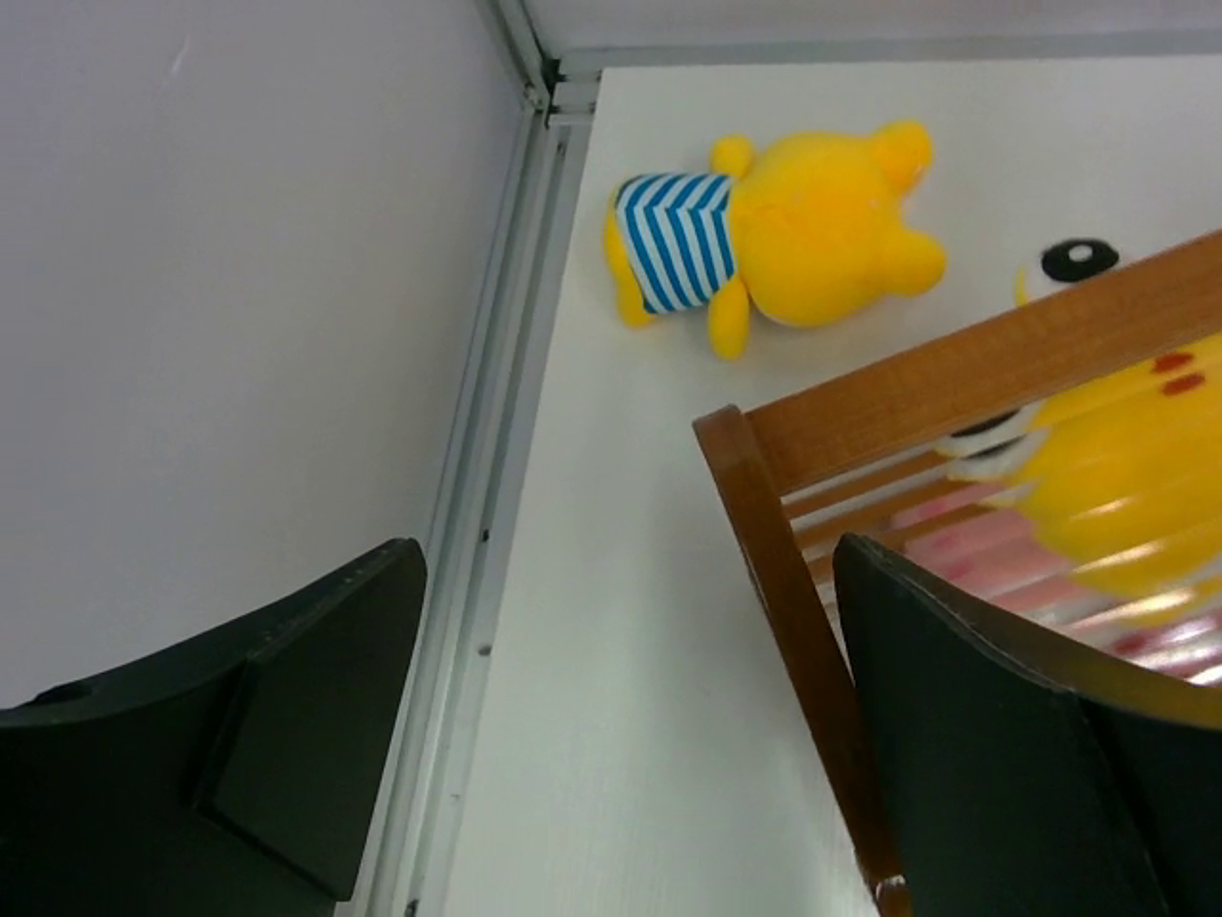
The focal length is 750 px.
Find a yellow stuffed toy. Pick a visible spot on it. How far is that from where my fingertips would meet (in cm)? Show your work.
Where the fingertips would meet: at (625, 556), depth ≈ 14.9 cm
Yellow stuffed toy: at (791, 230), depth ≈ 41.2 cm
Ahead = object depth - fingertip depth = 41.2 - 14.9 = 26.3 cm
Right of the fingertips ≈ 9.4 cm
Down from the fingertips ≈ -14.6 cm
Total distance = √(ahead² + right² + down²) = √(26.3² + 9.4² + (-14.6)²) = 31.5 cm
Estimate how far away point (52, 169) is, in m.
0.256
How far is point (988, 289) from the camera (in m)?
0.459
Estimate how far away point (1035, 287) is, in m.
0.256
